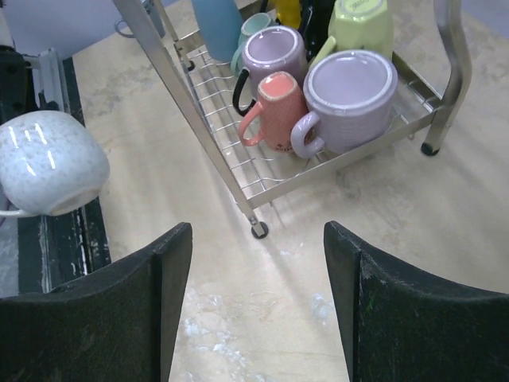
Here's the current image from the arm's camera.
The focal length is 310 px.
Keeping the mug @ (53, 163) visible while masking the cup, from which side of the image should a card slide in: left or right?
right
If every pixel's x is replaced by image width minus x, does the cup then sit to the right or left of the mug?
left
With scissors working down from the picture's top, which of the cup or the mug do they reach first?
the cup
